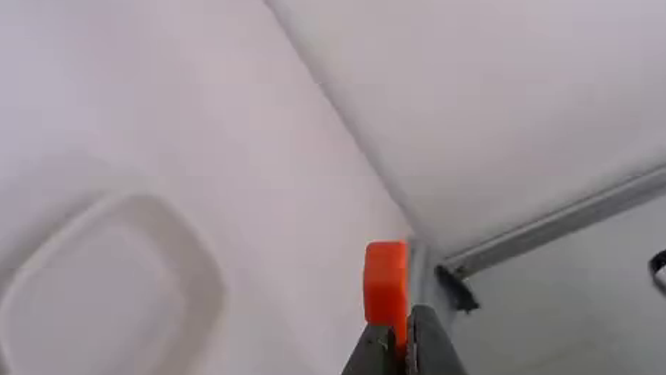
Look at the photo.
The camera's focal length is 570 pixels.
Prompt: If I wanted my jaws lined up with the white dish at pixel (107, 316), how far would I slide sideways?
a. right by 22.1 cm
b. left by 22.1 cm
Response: b

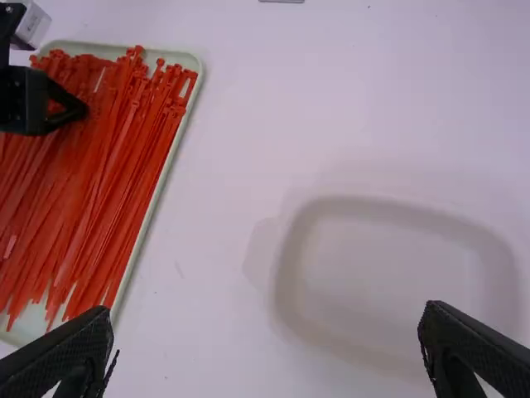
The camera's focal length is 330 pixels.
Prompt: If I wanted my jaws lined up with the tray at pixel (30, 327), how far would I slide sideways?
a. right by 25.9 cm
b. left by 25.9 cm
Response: b

